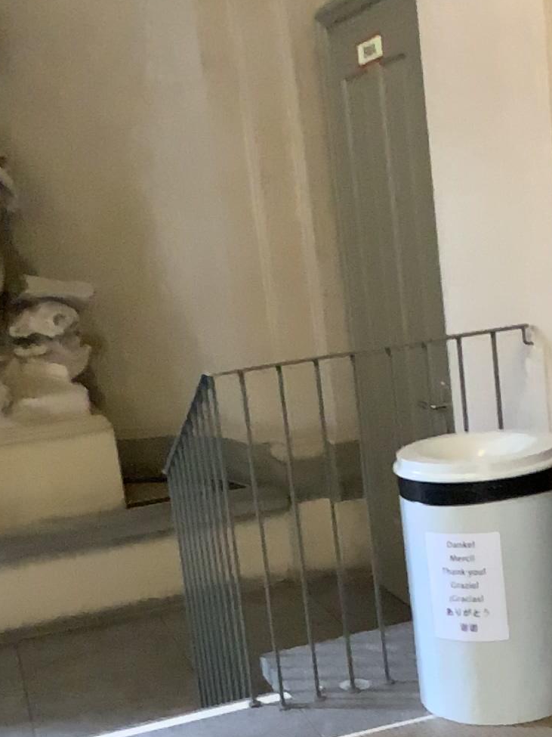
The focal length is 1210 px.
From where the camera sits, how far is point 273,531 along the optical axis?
3421 mm

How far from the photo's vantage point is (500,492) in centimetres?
305

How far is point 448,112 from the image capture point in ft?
12.3

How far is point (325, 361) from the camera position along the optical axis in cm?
347

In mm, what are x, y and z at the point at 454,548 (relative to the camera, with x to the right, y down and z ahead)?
(453, 454, 3024)

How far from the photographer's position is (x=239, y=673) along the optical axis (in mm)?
3585

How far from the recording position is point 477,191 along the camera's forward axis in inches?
144

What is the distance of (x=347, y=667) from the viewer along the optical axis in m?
3.60

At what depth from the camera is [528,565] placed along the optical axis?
10.2 feet

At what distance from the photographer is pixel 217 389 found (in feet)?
11.2
